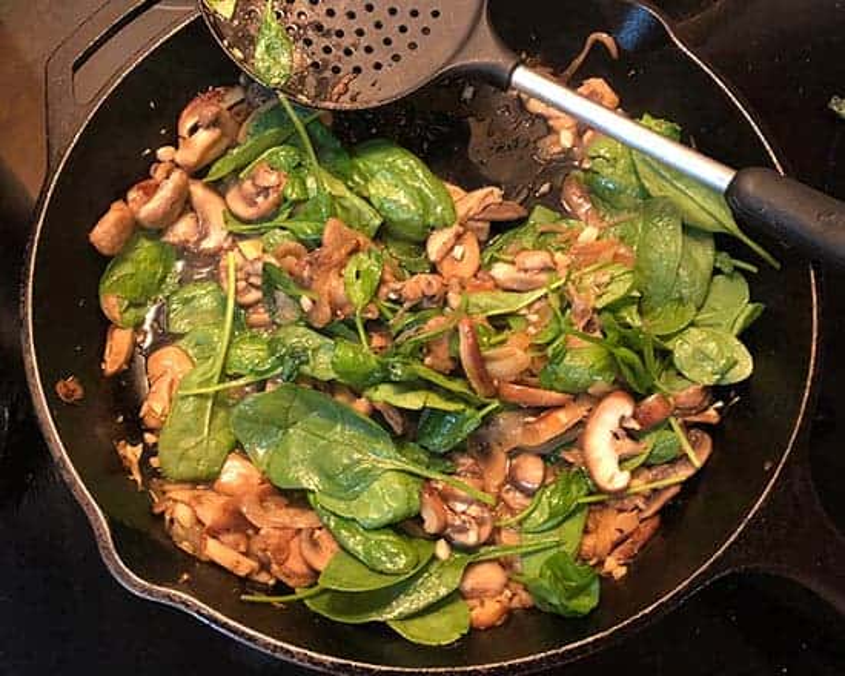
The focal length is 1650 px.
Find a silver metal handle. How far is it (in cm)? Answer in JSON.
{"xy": [622, 129], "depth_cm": 60.4}
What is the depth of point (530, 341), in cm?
63.7
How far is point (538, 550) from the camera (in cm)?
63.2
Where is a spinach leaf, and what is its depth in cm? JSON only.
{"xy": [321, 443], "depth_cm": 62.9}
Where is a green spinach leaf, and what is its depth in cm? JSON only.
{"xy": [137, 280], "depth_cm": 66.7}
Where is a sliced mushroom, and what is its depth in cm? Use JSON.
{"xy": [607, 441], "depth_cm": 62.8}
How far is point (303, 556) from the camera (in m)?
0.632
